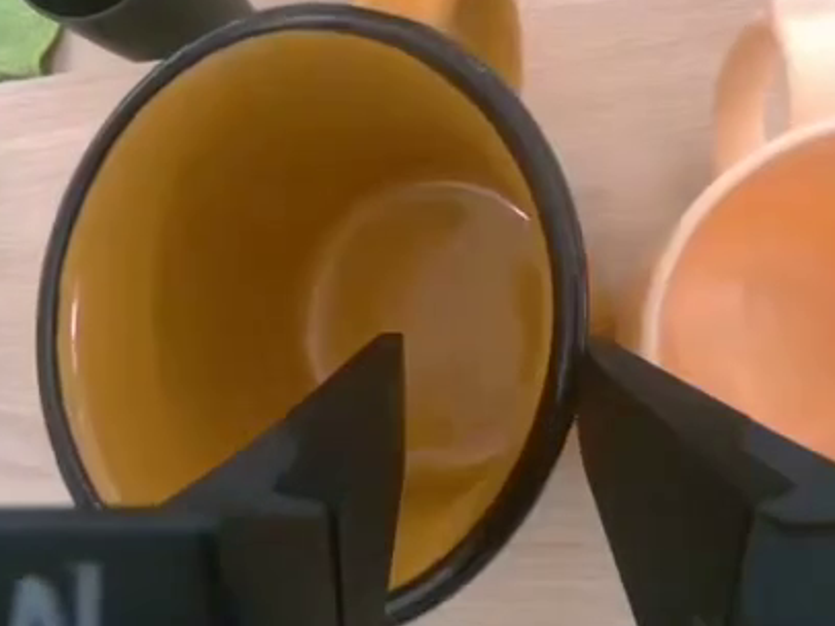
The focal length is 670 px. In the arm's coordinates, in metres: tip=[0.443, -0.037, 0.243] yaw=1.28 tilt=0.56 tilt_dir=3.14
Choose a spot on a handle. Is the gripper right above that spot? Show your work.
Handle: pixel (799, 33)
Going straight down, the gripper lands at: (506, 380)
Gap right in the image ≈ 0.062 m
Gap up in the image ≈ 0.065 m
Image right, in the arm's axes = (cos(yaw), sin(yaw)) = (cos(1.28), sin(1.28)) = (0.287, 0.958)
Image up, in the arm's axes = (-sin(yaw), cos(yaw)) = (-0.958, 0.287)
Move = gap right × image right + gap up × image up = 0.062 × (0.287, 0.958) + 0.065 × (-0.958, 0.287) = (-0.044, 0.078) m
Target = tip + move = (0.443, -0.037) + (-0.044, 0.078) = (0.399, 0.041) m
Distance to move = √((-0.044)² + 0.078²) = 0.090 m
Lined up (within 0.02 m)? 0.090 ≥ 0.02, so no
